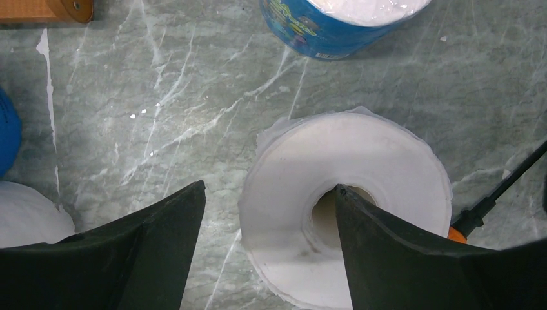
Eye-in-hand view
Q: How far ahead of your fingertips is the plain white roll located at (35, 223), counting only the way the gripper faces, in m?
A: 0.017 m
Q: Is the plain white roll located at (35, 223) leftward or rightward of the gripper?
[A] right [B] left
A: B
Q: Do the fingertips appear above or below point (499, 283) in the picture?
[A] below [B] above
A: B
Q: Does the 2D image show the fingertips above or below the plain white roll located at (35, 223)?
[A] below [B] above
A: B
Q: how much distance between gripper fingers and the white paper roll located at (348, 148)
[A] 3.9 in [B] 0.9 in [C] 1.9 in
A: C
